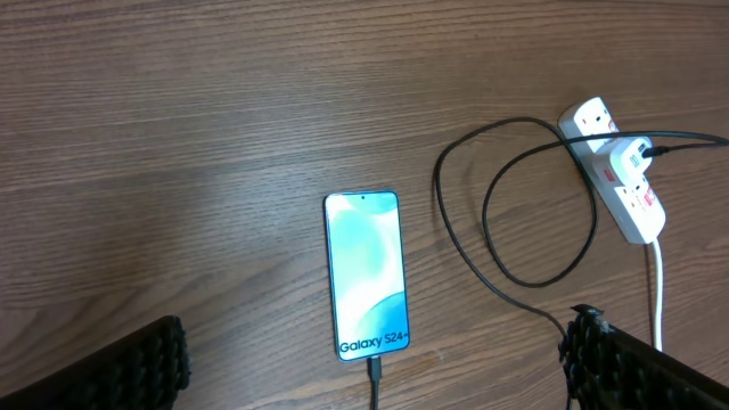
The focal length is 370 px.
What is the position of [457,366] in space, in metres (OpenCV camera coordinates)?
(0.099, 0.173, 0.397)

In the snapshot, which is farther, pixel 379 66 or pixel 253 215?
pixel 379 66

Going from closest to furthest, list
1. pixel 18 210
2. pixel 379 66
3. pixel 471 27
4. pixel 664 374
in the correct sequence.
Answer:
pixel 664 374, pixel 18 210, pixel 379 66, pixel 471 27

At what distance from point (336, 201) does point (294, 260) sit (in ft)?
0.221

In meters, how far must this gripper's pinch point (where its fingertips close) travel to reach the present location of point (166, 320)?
0.048

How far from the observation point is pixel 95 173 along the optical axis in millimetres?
291

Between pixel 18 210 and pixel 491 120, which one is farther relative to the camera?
pixel 491 120

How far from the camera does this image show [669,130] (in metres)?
0.551

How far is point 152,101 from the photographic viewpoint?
1.011ft

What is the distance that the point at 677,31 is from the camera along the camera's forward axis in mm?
572

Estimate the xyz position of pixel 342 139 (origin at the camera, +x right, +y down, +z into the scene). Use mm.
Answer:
(-23, -65, 366)

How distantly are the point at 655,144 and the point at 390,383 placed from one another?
20.13 inches

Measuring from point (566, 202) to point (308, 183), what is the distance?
0.331 metres

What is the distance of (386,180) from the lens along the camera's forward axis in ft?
1.247

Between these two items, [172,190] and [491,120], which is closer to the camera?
[172,190]

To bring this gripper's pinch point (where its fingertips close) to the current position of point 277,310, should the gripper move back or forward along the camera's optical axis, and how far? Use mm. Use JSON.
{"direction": "forward", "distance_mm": 239}

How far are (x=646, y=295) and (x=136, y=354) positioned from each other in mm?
626

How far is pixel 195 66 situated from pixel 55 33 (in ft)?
0.331

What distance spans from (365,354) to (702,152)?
61.8 centimetres

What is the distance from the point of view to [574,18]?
0.493m

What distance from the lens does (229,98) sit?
1.083ft

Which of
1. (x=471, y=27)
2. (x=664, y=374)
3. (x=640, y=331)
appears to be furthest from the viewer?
(x=640, y=331)

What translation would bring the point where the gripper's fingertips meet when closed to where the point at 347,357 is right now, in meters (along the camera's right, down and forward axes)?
(-0.016, 0.108, 0.252)

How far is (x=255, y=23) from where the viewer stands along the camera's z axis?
34.2 cm

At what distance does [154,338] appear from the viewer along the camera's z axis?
8.1 cm

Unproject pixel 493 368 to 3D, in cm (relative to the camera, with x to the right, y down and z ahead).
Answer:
(14.4, 18.3, 41.4)

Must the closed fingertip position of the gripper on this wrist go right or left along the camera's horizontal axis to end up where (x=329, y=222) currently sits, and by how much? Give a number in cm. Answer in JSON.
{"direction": "left", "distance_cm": 3.3}
